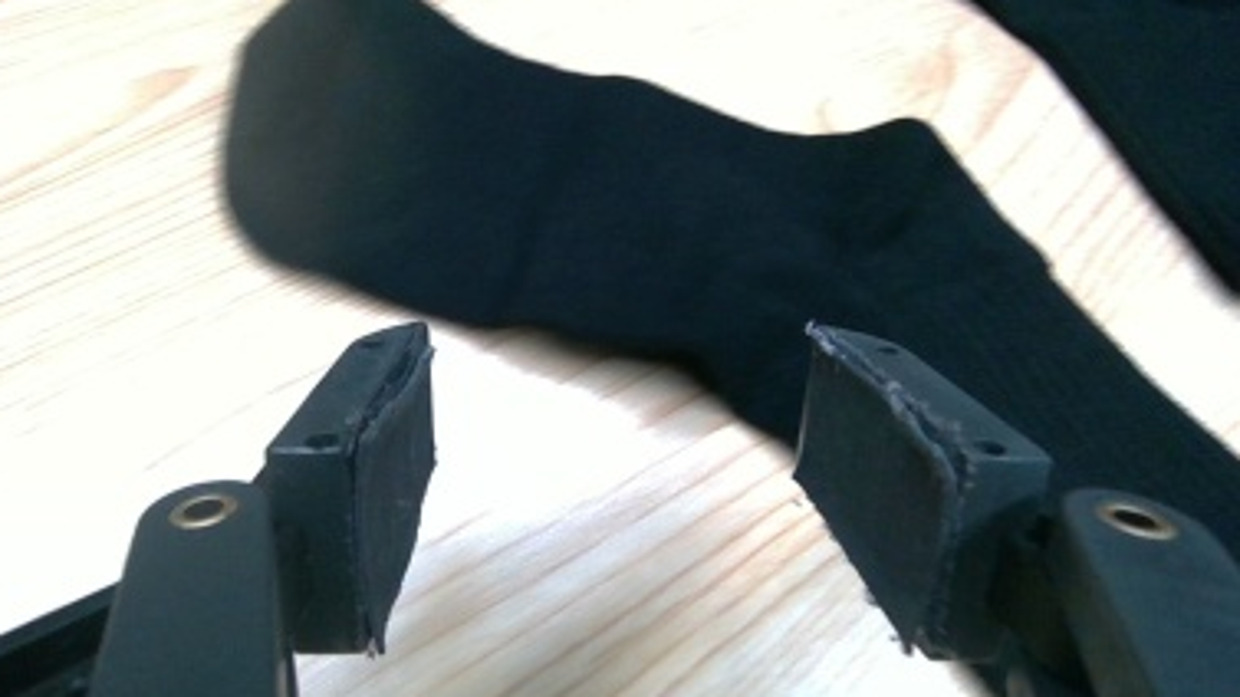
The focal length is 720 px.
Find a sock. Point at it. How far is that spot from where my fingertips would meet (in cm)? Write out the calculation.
Where the fingertips would meet: pixel (610, 386), depth ≈ 11.4 cm
Sock: pixel (511, 192), depth ≈ 15.6 cm
Ahead = object depth − fingertip depth = 15.6 − 11.4 = 4.2 cm
Right of the fingertips ≈ -1.8 cm
Down from the fingertips ≈ -4.0 cm
Straight-line distance = √(ahead² + right² + down²) = √(4.2² + (-1.8)² + (-4.0)²) = 6.1 cm
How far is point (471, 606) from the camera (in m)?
0.115
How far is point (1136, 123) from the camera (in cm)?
18.5
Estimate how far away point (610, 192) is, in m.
0.158
